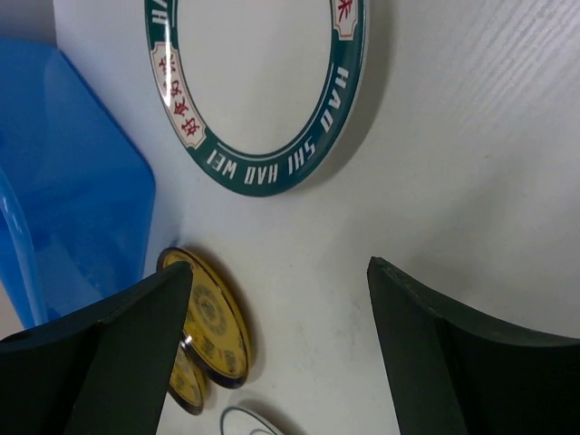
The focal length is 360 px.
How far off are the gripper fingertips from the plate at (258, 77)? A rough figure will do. 125 millimetres
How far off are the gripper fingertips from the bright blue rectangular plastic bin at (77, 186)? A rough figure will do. 230 millimetres
